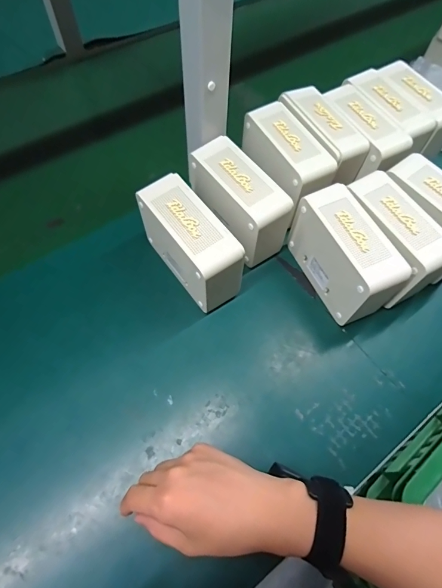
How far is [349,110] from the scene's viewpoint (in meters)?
0.465

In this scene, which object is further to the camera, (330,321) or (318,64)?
(318,64)

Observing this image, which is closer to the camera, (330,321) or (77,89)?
(330,321)

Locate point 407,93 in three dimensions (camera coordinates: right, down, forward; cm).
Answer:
(25.9, -27.9, 48.6)

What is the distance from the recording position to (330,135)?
442 millimetres

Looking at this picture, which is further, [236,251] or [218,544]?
[236,251]

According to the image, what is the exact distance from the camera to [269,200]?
15.56 inches

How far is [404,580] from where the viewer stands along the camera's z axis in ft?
0.763

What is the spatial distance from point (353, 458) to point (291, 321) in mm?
166

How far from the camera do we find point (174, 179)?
1.321ft

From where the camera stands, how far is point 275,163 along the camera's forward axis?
446 mm

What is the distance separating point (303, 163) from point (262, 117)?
9.1cm

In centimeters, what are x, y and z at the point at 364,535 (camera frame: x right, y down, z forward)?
(10.1, 17.1, 24.7)

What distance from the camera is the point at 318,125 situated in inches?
17.76

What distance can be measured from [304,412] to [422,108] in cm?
43.0

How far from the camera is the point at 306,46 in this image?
757mm

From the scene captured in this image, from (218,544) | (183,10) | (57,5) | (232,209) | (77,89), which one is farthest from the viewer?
(77,89)

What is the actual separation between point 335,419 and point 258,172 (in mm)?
296

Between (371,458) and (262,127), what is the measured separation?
0.411m

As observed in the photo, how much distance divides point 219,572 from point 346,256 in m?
0.326

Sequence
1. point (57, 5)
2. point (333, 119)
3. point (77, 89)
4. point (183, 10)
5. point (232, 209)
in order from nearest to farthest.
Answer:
point (183, 10) < point (232, 209) < point (333, 119) < point (57, 5) < point (77, 89)

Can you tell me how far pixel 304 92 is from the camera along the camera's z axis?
48.1 cm

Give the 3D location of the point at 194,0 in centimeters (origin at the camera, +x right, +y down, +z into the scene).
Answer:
(-2.4, -26.3, 31.4)
